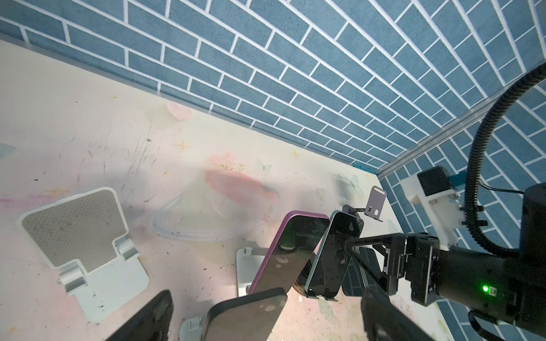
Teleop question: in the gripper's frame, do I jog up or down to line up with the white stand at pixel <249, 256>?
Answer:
down
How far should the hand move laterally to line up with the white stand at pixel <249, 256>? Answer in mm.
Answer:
left by 32 mm
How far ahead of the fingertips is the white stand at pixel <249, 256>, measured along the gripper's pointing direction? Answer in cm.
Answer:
18.8 cm
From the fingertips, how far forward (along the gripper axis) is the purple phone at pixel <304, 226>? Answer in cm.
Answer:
12.4 cm
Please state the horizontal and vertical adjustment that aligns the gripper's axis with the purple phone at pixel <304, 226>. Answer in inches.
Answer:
right by 1.8 in, then down by 2.5 in
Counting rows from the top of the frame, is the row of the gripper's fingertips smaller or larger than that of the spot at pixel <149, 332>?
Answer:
smaller
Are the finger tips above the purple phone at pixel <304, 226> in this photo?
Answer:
no
